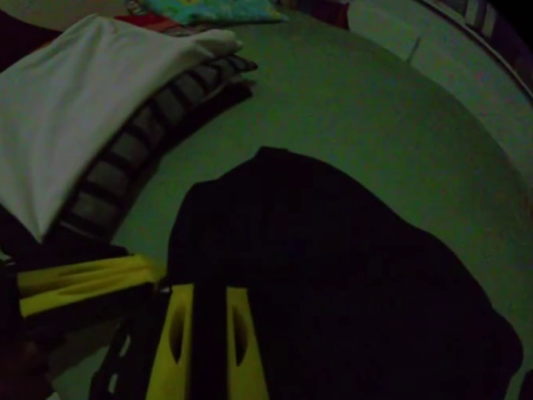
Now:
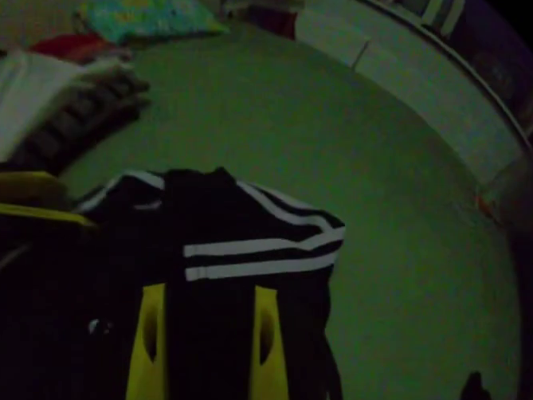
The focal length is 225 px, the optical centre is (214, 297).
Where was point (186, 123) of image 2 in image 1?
[311, 112]
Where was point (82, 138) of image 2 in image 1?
[200, 112]
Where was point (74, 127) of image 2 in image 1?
[197, 96]
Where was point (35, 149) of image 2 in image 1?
[154, 114]
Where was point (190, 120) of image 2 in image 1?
[313, 109]
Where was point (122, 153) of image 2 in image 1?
[254, 136]
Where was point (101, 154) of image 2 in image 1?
[226, 134]
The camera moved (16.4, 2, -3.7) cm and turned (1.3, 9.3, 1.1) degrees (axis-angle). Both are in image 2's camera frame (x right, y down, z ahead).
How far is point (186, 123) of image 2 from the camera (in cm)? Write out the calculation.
In image 1: (311, 112)
Lens distortion: too large to triangulate
Depth by eye ≈ 35.8 cm
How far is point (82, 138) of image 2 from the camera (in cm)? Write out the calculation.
In image 1: (200, 112)
Lens distortion: too large to triangulate
Depth by eye ≈ 30.0 cm
